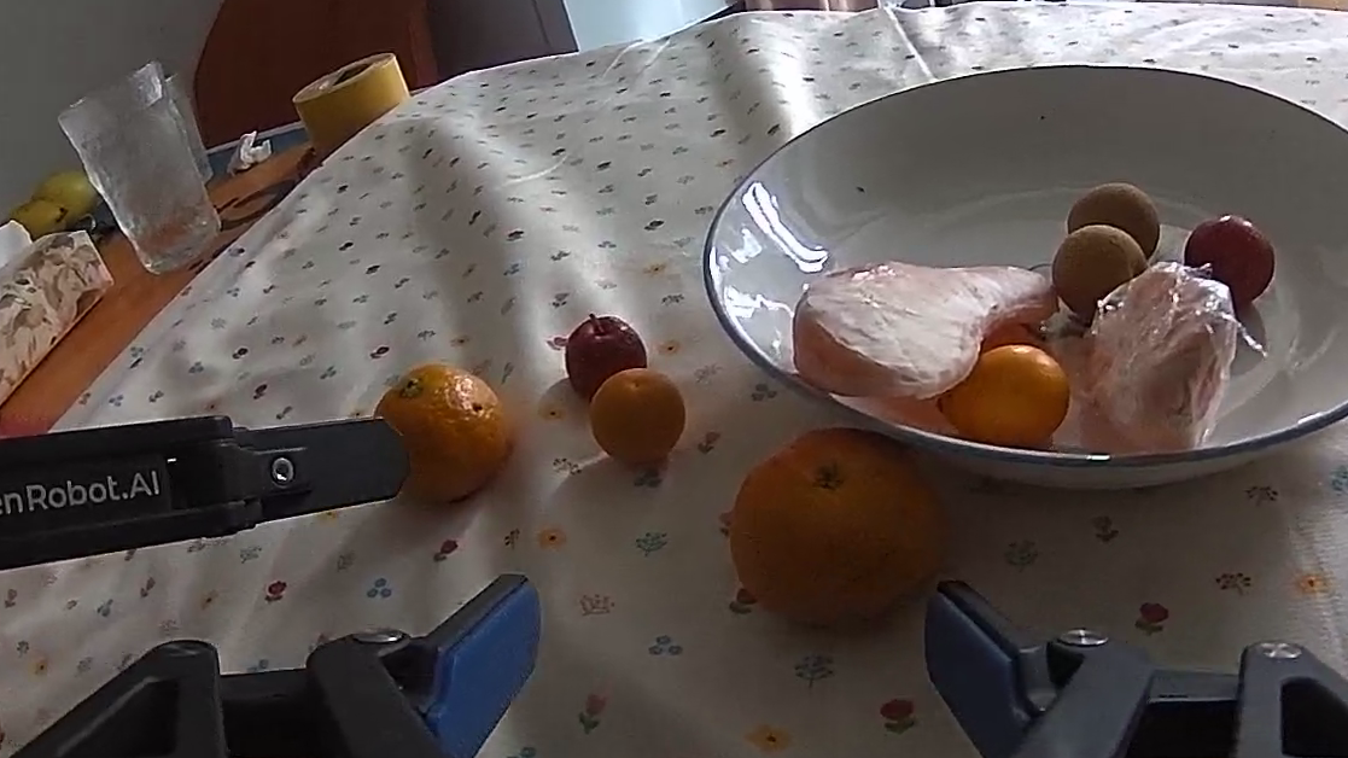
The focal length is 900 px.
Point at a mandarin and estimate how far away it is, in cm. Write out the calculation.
Position in the image: (448, 430)
Edge pixels: (422, 365), (472, 494)
Apparent size = √((472 - 422)² + (494 - 365)²) = 138 px
True size ≈ 3.9 cm
Depth = focal length · true size / apparent size = 900 · 3.9 / 138 = 25.4 cm
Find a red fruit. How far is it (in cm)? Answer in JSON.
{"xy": [605, 353], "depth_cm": 26.0}
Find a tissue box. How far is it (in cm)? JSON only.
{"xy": [12, 330], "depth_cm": 41.5}
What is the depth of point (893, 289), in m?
0.20
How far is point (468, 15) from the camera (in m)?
1.11
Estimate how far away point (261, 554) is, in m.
0.24
